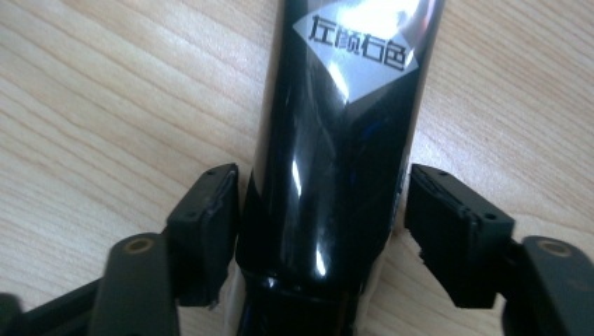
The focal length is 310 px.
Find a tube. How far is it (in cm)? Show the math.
Pixel: (336, 129)
Opposite edges: (256, 150), (402, 179)
Apparent span = √((402 - 256)² + (179 - 150)²) = 149 px
Physical span ≈ 3.7 cm
Depth = focal length × physical span / apparent span = 310 × 3.7 / 149 = 7.7 cm
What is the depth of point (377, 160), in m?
0.07
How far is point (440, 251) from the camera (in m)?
0.08
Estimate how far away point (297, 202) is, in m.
0.07
